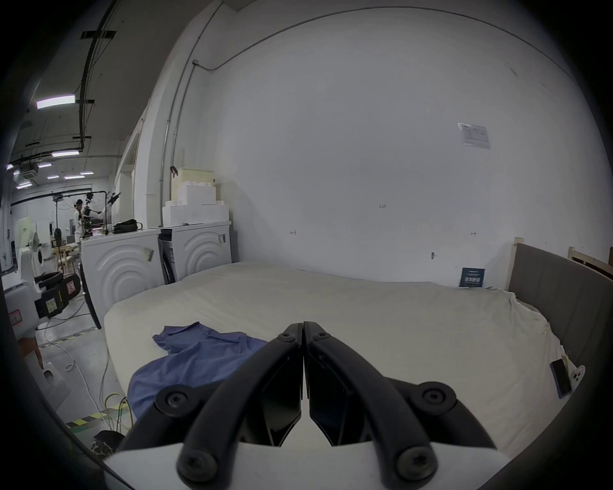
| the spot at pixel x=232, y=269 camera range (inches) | 48 |
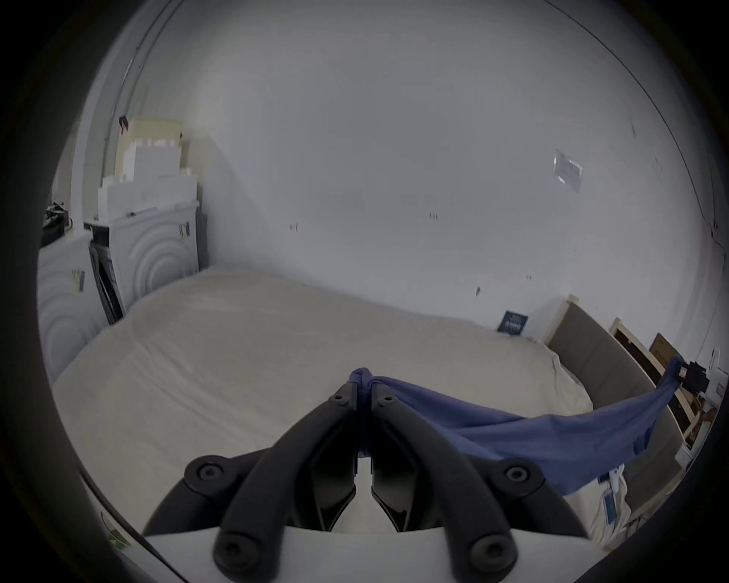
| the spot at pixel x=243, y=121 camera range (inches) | 31 |
